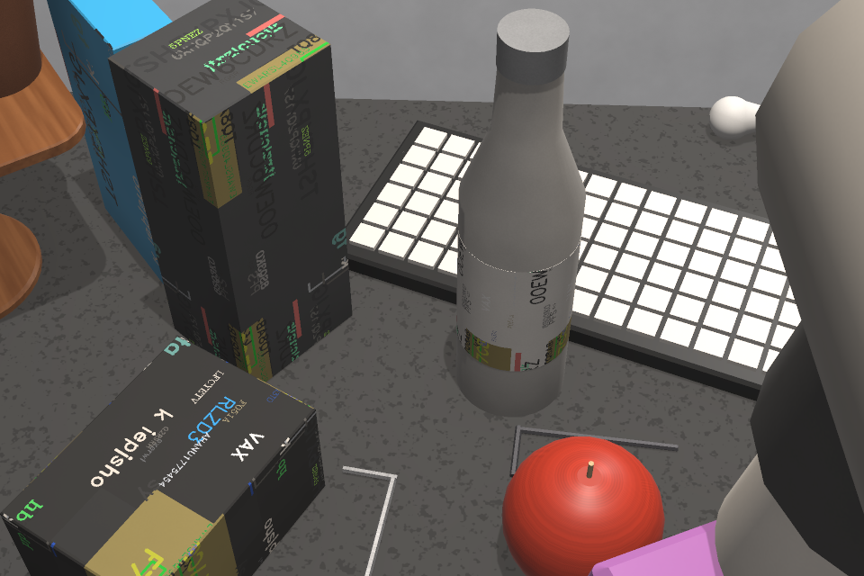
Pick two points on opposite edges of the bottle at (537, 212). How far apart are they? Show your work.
Physical size ≈ 5.8 cm
Edges: (458, 211), (583, 214)
Size in the image = sqrt((583 - 458)^2 + (214 - 211)^2) = 125 px
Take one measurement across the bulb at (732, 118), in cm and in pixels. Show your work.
Physical size ≈ 2.8 cm
Edges: (729, 138), (737, 96)
Size in the image = sqrt((737 - 729)^2 + (138 - 96)^2) = 43 px
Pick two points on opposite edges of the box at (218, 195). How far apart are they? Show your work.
Physical size ≈ 10.3 cm
Edges: (146, 214), (340, 166)
Size in the image = sqrt((340 - 146)^2 + (214 - 166)^2) = 200 px
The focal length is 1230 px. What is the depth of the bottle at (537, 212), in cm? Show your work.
Distance = focal length * physical size / size in the image = 1230 * 5.8 / 125 = 57.1 cm
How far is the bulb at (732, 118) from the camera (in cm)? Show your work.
Distance = focal length * physical size / size in the image = 1230 * 2.8 / 43 = 80.1 cm
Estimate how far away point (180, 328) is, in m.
0.699
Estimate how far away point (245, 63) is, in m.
0.559
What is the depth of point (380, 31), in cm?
123.7
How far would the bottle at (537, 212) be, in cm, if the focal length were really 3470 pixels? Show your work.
Distance = focal length * physical size / size in the image = 3470 * 5.8 / 125 = 161.0 cm
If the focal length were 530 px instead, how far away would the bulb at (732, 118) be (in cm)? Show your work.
Distance = focal length * physical size / size in the image = 530 * 2.8 / 43 = 34.5 cm
